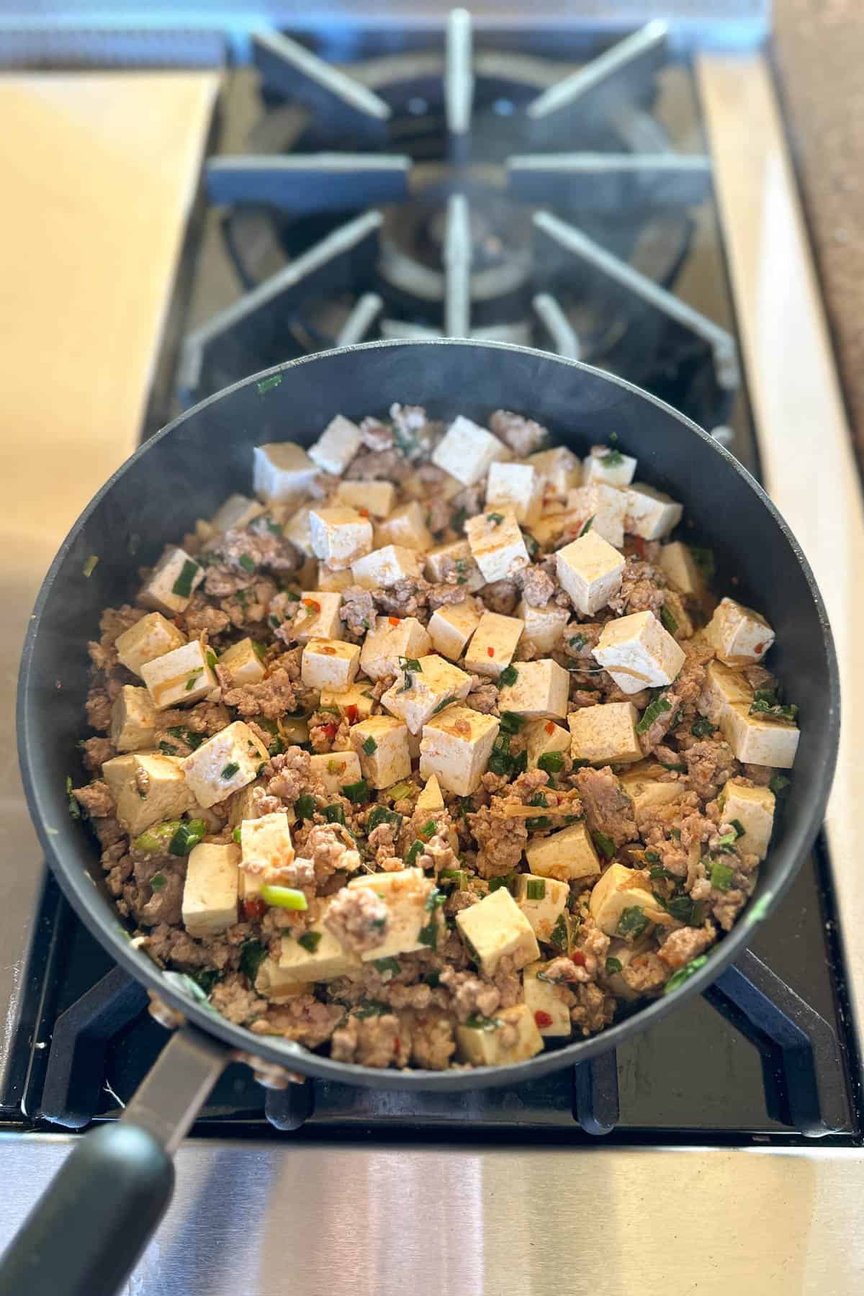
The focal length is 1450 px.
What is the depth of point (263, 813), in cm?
51.4
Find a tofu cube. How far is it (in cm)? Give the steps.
Location: (403, 911)
Edges: (395, 873), (411, 952)
Apparent size = √((411 − 395)² + (952 − 873)²) = 81 px
True size ≈ 2.7 cm
Depth = focal length × true size / apparent size = 1450 × 2.7 / 81 = 48.3 cm
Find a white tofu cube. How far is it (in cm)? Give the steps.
Location: (210, 889)
Edges: (202, 939), (217, 845)
Apparent size = √((217 − 202)² + (939 − 845)²) = 95 px
True size ≈ 3.3 cm
Depth = focal length × true size / apparent size = 1450 × 3.3 / 95 = 50.4 cm
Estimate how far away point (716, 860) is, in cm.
50.4
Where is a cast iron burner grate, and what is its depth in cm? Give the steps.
Location: (464, 215)
Edges: (207, 192), (693, 227)
Apparent size = √((693 − 207)² + (227 − 192)²) = 487 px
True size ≈ 23.3 cm
Depth = focal length × true size / apparent size = 1450 × 23.3 / 487 = 69.4 cm
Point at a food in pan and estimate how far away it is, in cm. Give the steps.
Location: (433, 743)
Edges: (70, 784), (790, 706)
Apparent size = √((790 − 70)² + (784 − 706)²) = 724 px
True size ≈ 26.7 cm
Depth = focal length × true size / apparent size = 1450 × 26.7 / 724 = 53.5 cm
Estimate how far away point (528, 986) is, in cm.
49.4
